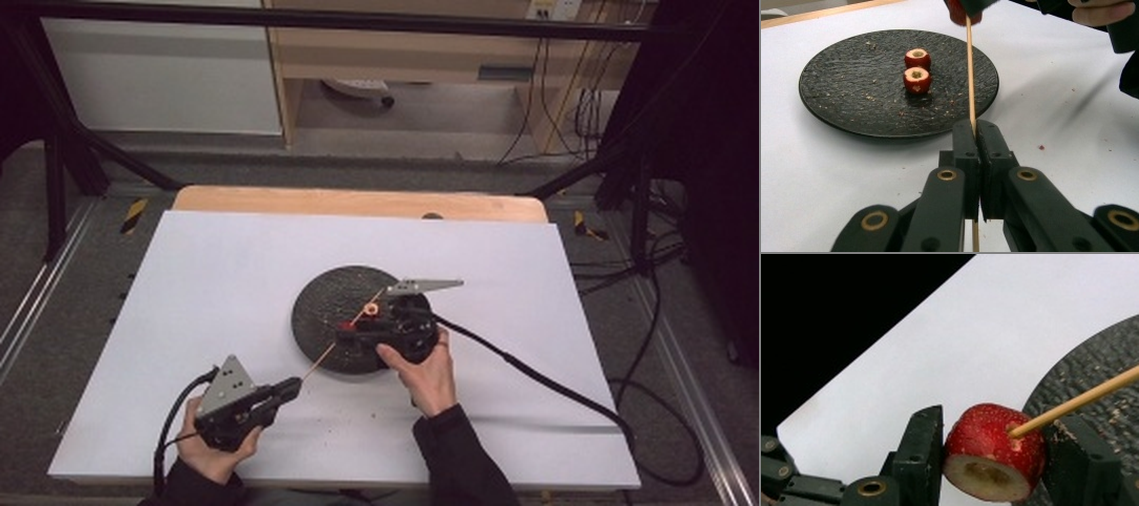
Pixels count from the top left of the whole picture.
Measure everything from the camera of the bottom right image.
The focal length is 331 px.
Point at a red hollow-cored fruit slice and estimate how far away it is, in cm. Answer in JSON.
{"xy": [993, 452], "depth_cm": 8.1}
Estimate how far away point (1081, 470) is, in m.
0.07
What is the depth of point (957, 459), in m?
0.09
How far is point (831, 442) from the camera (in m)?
0.38
